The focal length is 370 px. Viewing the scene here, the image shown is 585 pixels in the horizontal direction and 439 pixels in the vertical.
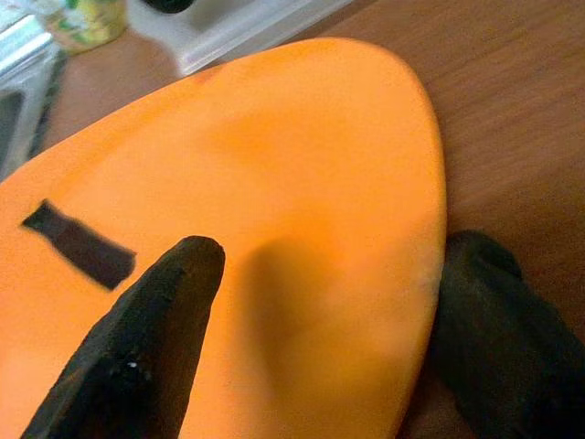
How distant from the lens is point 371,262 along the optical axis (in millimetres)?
98

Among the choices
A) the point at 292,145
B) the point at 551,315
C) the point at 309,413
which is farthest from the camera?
the point at 292,145

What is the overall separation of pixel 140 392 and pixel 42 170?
0.213 m

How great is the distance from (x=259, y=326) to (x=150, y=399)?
0.155ft

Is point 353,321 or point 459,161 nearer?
point 353,321

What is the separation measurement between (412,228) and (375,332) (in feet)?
0.094

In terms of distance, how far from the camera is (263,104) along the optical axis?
0.158 m

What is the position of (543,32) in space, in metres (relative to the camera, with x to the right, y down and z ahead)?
(0.089, -0.065, 0.129)

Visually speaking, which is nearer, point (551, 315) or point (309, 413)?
point (551, 315)

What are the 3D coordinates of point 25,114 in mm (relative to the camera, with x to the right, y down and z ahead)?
(-237, -91, 325)

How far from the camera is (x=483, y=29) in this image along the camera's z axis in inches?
5.60

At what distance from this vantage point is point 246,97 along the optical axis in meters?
0.168

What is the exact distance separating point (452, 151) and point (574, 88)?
0.134 feet

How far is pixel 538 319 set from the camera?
2.58 inches

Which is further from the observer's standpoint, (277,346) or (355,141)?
(355,141)

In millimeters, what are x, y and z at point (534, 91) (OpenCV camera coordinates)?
(78, -41, 118)

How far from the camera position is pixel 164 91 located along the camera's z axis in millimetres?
207

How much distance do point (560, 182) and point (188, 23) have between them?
0.213 m

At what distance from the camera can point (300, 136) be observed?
13.6 cm

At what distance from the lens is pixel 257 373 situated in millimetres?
99

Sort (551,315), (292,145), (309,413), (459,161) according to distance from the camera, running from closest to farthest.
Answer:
(551,315), (309,413), (459,161), (292,145)

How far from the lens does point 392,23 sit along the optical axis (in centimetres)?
16.8

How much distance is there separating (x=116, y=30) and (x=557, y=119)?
37.8cm
